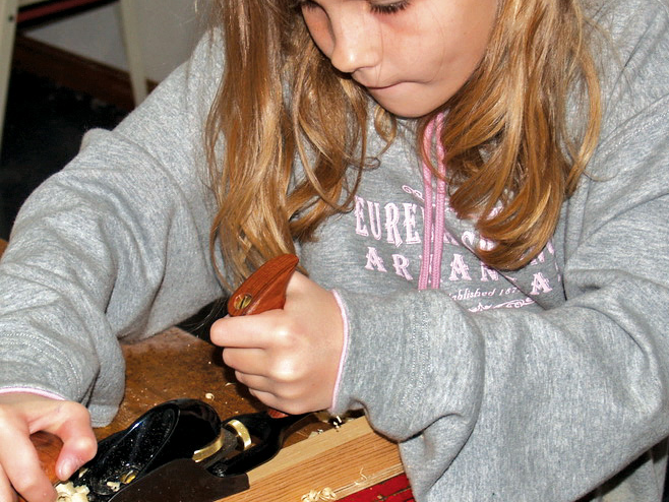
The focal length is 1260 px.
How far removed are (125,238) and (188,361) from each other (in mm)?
131

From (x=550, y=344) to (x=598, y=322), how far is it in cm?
5

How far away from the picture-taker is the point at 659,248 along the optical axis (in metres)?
0.93

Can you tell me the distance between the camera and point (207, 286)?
1.19m

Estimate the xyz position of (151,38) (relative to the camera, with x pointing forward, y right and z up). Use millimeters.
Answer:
(3967, -573, 667)

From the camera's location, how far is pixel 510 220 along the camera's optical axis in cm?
104

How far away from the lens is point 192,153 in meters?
1.13

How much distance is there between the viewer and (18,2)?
336 cm

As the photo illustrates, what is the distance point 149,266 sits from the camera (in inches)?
43.2

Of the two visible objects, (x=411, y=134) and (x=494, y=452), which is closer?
(x=494, y=452)

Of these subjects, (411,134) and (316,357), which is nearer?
(316,357)

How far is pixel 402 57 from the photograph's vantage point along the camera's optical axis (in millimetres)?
962

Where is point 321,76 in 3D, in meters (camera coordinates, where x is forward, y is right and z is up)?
(1.10, -0.01, 0.15)

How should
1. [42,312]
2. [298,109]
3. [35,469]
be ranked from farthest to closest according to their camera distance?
[298,109]
[42,312]
[35,469]

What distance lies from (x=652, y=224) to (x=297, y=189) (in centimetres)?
33

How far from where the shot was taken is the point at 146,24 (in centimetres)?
396

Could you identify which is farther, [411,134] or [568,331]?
[411,134]

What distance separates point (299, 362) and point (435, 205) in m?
0.35

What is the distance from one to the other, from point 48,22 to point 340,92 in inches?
112

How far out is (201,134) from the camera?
3.71ft

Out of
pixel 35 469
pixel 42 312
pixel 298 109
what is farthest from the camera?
pixel 298 109

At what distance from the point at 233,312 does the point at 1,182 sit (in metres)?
2.81

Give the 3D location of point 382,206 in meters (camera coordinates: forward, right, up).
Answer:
(1.13, 0.04, 0.04)
